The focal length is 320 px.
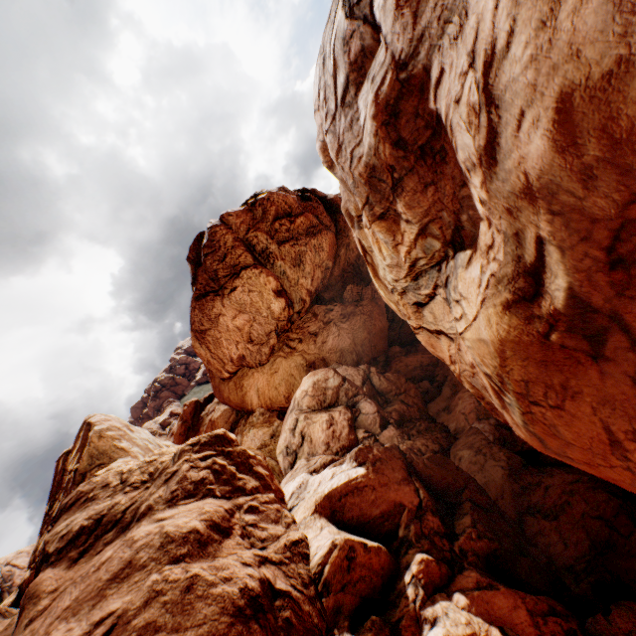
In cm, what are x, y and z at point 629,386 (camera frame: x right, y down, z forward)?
(605, 132, 618)

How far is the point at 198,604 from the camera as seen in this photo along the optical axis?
10.6 meters

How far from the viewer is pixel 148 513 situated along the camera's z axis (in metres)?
15.1

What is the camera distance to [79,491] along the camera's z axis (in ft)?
59.7

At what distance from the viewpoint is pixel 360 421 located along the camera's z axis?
95.7 feet

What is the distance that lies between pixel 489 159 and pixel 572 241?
7.52 ft

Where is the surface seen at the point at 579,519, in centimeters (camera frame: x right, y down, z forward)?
(1373, 1055, 1667)

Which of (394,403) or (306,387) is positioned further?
(394,403)

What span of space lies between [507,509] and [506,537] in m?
3.08

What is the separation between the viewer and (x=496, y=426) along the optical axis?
25.3 m

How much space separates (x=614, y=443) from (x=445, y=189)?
7304 mm

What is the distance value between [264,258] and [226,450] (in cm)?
1953

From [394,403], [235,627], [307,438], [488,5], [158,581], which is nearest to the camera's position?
[488,5]

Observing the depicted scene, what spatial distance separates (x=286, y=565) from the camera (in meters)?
13.1

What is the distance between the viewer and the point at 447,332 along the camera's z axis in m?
12.0

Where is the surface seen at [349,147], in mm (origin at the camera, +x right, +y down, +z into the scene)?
(1212, -6599, 12312)

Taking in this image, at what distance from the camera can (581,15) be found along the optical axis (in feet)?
12.4

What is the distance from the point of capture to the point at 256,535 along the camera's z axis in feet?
48.1

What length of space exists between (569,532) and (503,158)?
66.2 feet

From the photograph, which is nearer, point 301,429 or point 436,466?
point 436,466

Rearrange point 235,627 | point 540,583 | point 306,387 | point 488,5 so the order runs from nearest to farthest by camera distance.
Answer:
1. point 488,5
2. point 235,627
3. point 540,583
4. point 306,387

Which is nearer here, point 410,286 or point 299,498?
point 410,286

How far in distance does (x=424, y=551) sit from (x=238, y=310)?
25522 mm
